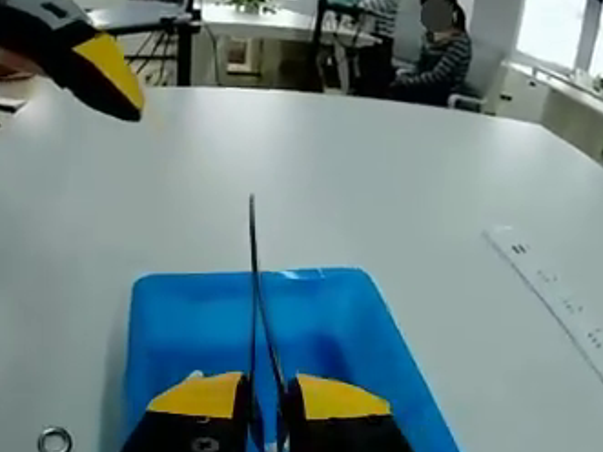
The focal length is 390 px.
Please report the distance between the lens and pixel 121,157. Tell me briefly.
About 38.0 cm.
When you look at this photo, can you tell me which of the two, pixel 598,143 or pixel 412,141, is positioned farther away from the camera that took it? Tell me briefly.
Pixel 598,143 is deeper.
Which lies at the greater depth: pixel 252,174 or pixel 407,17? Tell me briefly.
Pixel 407,17 sits farther back.
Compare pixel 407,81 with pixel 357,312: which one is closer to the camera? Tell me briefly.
Pixel 357,312, by the look of it.
